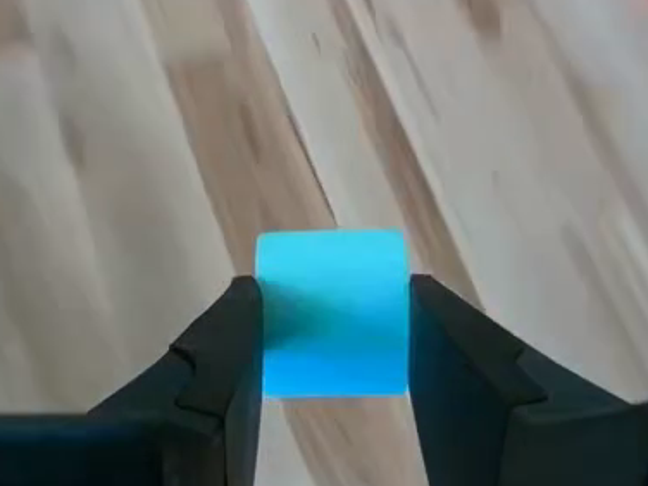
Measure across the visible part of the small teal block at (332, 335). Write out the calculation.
Actual span: about 3.3 cm
Opposite edges: (332, 231), (332, 395)
Apparent span = 395 - 231 = 164 px
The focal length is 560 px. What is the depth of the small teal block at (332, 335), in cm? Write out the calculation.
Distance = focal length * actual span / apparent span = 560 * 3.3 / 164 = 11.3 cm
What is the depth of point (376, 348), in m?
0.107
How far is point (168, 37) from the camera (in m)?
0.229
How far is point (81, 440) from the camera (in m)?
0.034
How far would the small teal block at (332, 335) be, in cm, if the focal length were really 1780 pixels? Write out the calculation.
Distance = focal length * actual span / apparent span = 1780 * 3.3 / 164 = 35.8 cm
